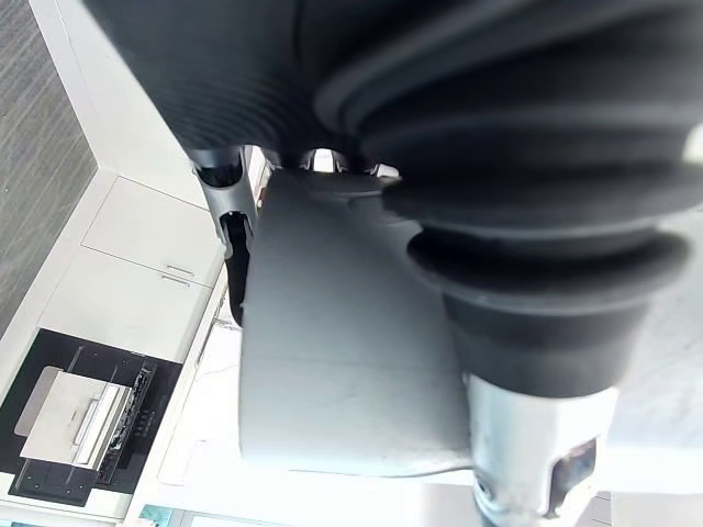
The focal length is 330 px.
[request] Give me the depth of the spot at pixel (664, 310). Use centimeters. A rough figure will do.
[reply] That's 8 centimeters.
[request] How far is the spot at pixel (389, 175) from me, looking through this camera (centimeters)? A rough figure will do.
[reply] The depth is 8 centimeters.
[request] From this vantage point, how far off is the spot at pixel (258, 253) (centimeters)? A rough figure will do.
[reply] 7 centimeters, roughly.
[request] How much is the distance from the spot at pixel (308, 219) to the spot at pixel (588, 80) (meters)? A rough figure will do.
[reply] Just about 0.06 meters.
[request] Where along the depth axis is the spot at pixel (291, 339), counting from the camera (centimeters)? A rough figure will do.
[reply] The depth is 7 centimeters.
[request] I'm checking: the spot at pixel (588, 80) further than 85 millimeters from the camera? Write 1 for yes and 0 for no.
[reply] 0
